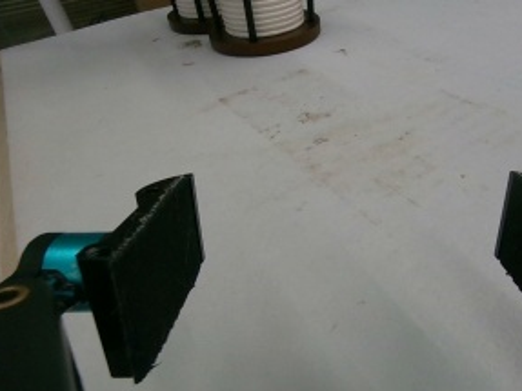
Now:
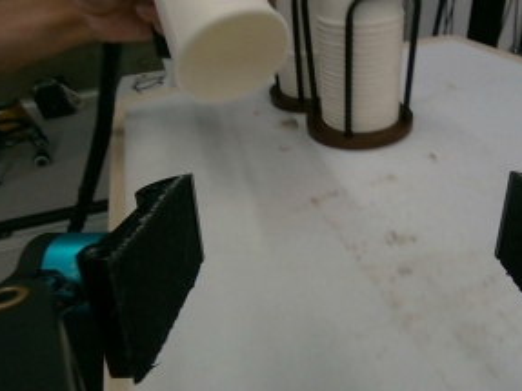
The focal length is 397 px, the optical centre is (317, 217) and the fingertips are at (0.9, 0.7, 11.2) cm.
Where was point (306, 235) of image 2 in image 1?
[216, 128]
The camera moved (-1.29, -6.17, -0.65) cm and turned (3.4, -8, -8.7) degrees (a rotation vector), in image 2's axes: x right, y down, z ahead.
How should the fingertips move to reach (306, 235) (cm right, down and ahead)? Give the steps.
Match in image 1: (216, 128)
Lens distortion: small
With the camera's turn undone = (216, 128) rotated by (-3.4, 8, 8.7) degrees = (286, 145)
Parallax in y = 145 - 235 = -90 px
Pixels from centre = 145 - 217 = -72 px
Depth = (focal length × move down - pixels from centre × move ahead) / parallax = (397 × (-6.17) - (-72) × (-0.65)) / (-90) = (-2449.49 - 46.8) / (-90) = -2496.29 / (-90) = 27.7 cm
Right of the camera = (x - centre x) × depth / focal length = (306 - 317) × 27.7 / 397 = -0.8 cm
Down from the camera = (y - centre y) × depth / focal length = (235 - 217) × 27.7 / 397 = 1.3 cm
Offset = (right, down, depth) - fingertips = (-0.8, 1.3, 27.7) - (0.9, 0.7, 11.2) = (-1.7, 0.6, 16.5) cm
Between the fingers? no
